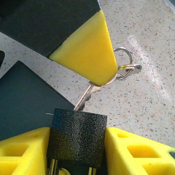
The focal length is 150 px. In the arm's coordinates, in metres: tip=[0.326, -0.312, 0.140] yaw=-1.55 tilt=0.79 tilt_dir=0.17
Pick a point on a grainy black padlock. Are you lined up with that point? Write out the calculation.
Grainy black padlock: at (77, 135)
Where the gripper would land if it went straight down: (77, 136)
Error right in the picture: about 0.001 m
Error up in the picture: about 0.001 m
Picture right, in the arm's axes = (cos(yaw), sin(yaw)) = (cos(-1.55), sin(-1.55)) = (0.021, -1.000)
Picture up, in the arm's axes = (-sin(yaw), cos(yaw)) = (1.000, 0.021)
Move = error right * picture right + error up * picture up = 0.001 * (0.021, -1.000) + 0.001 * (1.000, 0.021) = (0.001, -0.001) m
Goal = tip + move = (0.326, -0.312) + (0.001, -0.001) = (0.327, -0.313) m
Distance to move = sqrt(0.001^2 + (-0.001)^2) = 0.001 m
Lined up (within 0.02 m)? 0.001 < 0.02, so yes
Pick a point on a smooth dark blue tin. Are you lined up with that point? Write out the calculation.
Smooth dark blue tin: at (16, 104)
Where the gripper would land if it went straight down: (77, 136)
Error right in the picture: about -0.043 m
Error up in the picture: about 0.020 m
Picture right, in the arm's axes = (cos(yaw), sin(yaw)) = (cos(-1.55), sin(-1.55)) = (0.021, -1.000)
Picture up, in the arm's axes = (-sin(yaw), cos(yaw)) = (1.000, 0.021)
Move = error right * picture right + error up * picture up = -0.043 * (0.021, -1.000) + 0.020 * (1.000, 0.021) = (0.019, 0.043) m
Goal = tip + move = (0.326, -0.312) + (0.019, 0.043) = (0.345, -0.269) m
Distance to move = sqrt(0.019^2 + 0.043^2) = 0.047 m
Lined up (within 0.02 m)? 0.047 >= 0.02, so no
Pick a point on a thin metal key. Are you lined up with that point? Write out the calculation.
Thin metal key: at (85, 97)
Where the gripper would land if it went straight down: (77, 136)
Error right in the picture: about 0.004 m
Error up in the picture: about 0.023 m
Picture right, in the arm's axes = (cos(yaw), sin(yaw)) = (cos(-1.55), sin(-1.55)) = (0.021, -1.000)
Picture up, in the arm's axes = (-sin(yaw), cos(yaw)) = (1.000, 0.021)
Move = error right * picture right + error up * picture up = 0.004 * (0.021, -1.000) + 0.023 * (1.000, 0.021) = (0.023, -0.004) m
Goal = tip + move = (0.326, -0.312) + (0.023, -0.004) = (0.349, -0.316) m
Distance to move = sqrt(0.023^2 + (-0.004)^2) = 0.023 m
Lined up (within 0.02 m)? 0.023 >= 0.02, so no
